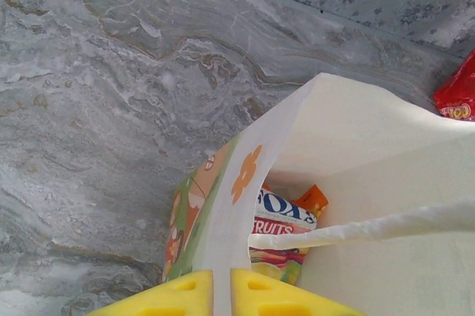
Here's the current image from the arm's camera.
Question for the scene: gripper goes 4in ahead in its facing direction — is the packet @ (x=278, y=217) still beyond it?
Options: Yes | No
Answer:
Yes
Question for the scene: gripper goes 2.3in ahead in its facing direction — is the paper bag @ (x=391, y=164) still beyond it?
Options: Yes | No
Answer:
Yes
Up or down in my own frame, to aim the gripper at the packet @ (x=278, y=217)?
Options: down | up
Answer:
down
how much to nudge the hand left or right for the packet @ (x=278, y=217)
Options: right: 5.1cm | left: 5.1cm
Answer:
right: 5.1cm
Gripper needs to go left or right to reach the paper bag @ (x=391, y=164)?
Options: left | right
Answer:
right
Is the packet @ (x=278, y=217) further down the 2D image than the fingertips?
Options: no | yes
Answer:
no
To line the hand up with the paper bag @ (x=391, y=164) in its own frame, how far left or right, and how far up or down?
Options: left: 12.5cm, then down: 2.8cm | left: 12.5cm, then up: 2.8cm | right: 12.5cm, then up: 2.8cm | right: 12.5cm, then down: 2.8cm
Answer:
right: 12.5cm, then down: 2.8cm
